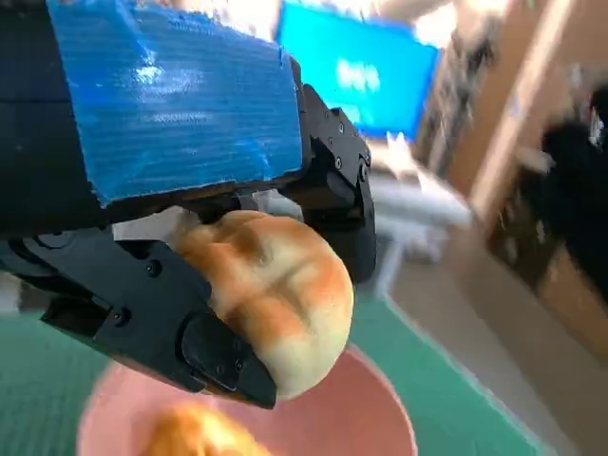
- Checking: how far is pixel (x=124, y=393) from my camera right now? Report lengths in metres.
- 0.24 m
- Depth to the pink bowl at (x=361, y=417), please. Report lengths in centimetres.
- 28 cm
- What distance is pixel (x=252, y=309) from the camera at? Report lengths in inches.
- 4 in
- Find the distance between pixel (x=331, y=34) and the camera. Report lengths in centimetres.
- 117 cm
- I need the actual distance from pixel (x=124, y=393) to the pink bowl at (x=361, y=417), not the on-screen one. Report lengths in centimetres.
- 17 cm
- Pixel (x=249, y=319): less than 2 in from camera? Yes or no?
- no
